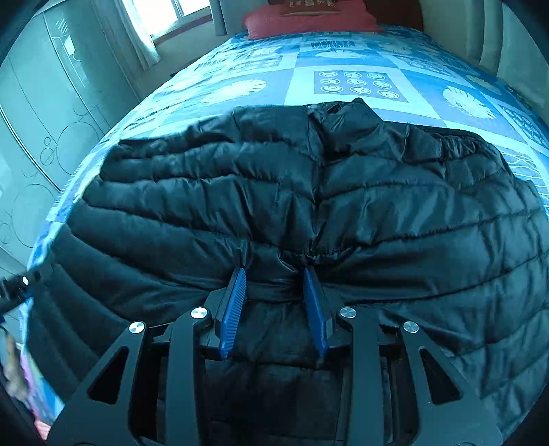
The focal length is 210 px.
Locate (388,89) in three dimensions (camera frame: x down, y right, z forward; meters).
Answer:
(-0.230, 0.197, 0.274)

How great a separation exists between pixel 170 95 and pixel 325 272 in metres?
0.636

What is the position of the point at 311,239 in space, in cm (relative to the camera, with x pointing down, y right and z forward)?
(0.9, 1.9, 11.4)

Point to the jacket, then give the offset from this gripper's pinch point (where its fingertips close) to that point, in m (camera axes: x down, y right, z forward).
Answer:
(343, 191), offset (-0.055, 0.040, -0.006)

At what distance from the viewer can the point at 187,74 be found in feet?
2.083

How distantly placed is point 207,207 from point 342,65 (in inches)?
18.19

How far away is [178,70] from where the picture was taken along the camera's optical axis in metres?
1.279

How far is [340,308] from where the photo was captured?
7.5 centimetres

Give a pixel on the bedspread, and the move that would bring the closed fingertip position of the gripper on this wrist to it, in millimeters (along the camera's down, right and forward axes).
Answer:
(353, 82), offset (-289, 141, 173)

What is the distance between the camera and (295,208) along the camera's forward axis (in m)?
0.117

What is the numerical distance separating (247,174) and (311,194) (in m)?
0.040

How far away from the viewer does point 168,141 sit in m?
0.156

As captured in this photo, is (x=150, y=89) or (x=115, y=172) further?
(x=150, y=89)

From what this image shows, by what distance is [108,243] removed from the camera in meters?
0.121

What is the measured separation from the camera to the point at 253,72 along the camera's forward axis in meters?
0.420

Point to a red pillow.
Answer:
[308, 17]

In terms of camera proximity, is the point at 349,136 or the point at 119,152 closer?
the point at 349,136

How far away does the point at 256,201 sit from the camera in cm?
11.9

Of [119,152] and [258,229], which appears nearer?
[258,229]

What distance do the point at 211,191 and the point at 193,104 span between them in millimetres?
354

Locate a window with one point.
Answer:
(164, 17)
